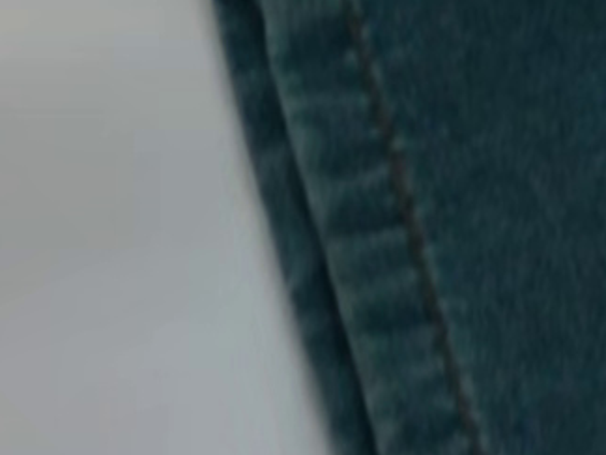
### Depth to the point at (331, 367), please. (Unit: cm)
Roughly 21.0 centimetres from the viewpoint.

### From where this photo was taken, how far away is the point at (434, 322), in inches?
I'd say 8.2 inches.

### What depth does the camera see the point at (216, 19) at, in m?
Roughly 0.221 metres.

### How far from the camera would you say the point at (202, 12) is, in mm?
Looks like 221 millimetres.

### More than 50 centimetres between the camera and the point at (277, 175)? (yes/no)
no

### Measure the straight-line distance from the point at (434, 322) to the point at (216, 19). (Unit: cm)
About 7.2 centimetres, straight-line.

